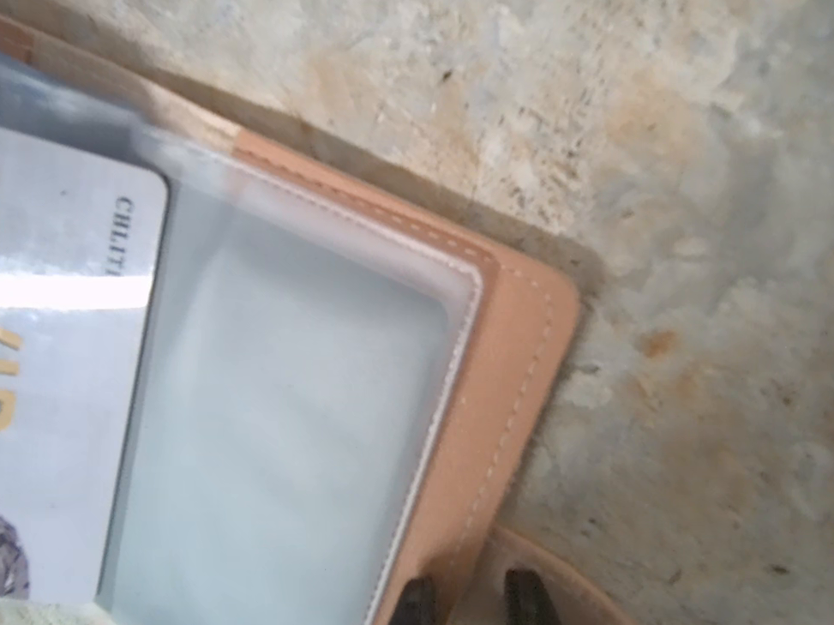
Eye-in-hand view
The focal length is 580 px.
**With a tolerance of 0.02 m, is the gripper pointed at the card holder at pixel (520,367)? (Y/N)**
N

**how much do i slide the jaws over and up or down so they're lined up on the pale card at pixel (31,437)
Tell me briefly.**
I'd say 0.083 m to the left and 0.014 m up.

**How far away along the pointing direction is the card holder at pixel (520,367) from the gripper fingertips? Tell me briefly.**
0.011 m ahead.

